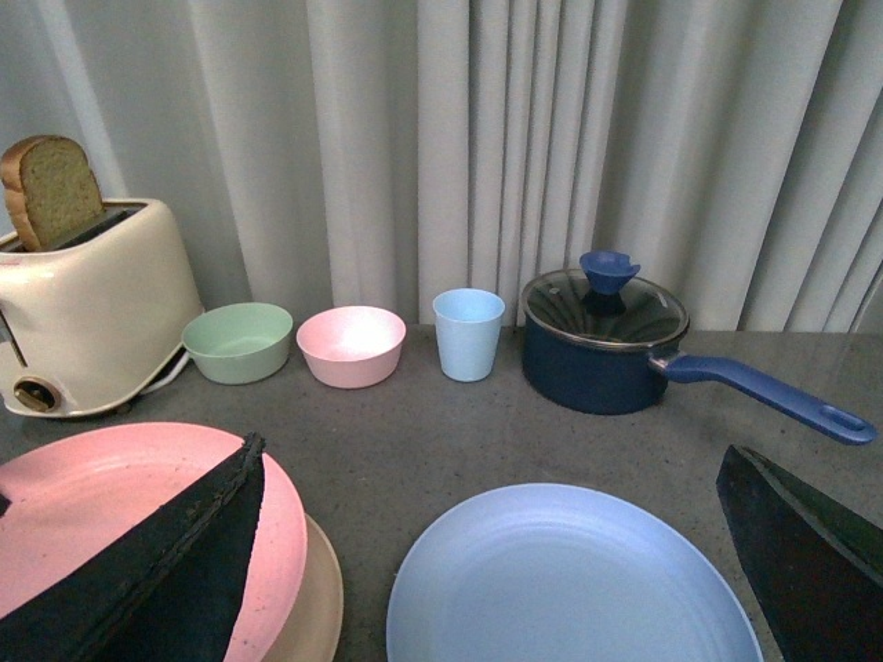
- Would the long handle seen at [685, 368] sit on the left once the photo is rotated through 180 degrees?
- yes
- Would the long handle appear on the right or left if this photo were shown mirrored?
- left
